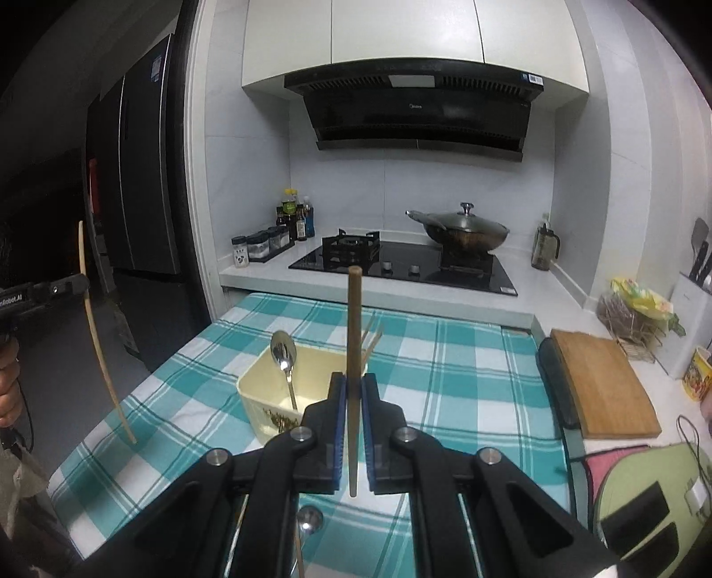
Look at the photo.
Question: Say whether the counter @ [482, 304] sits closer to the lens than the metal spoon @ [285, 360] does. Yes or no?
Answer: no

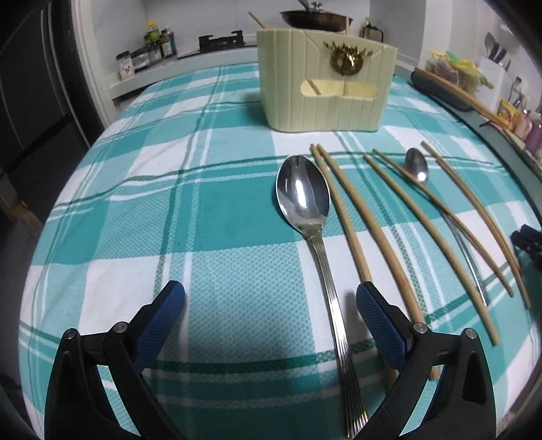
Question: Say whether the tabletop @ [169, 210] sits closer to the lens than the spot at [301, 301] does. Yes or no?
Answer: no

